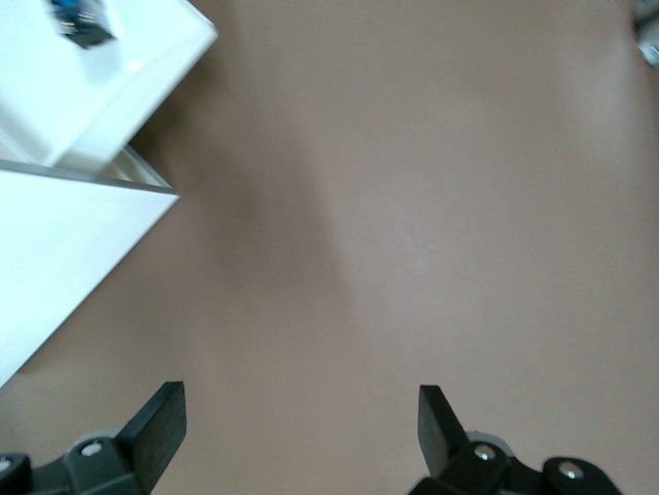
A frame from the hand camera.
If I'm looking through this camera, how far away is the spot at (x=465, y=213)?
Roughly 47.6 centimetres from the viewpoint.
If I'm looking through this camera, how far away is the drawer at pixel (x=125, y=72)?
Roughly 33.1 centimetres from the viewpoint.
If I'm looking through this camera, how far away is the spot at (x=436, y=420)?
Roughly 12.1 centimetres from the viewpoint.
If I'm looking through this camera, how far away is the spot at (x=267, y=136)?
Roughly 48.1 centimetres from the viewpoint.
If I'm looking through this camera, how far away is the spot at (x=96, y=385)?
Roughly 52.5 centimetres from the viewpoint.
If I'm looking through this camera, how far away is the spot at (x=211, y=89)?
Roughly 48.0 centimetres from the viewpoint.
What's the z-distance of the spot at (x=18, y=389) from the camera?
About 53.2 centimetres from the camera.
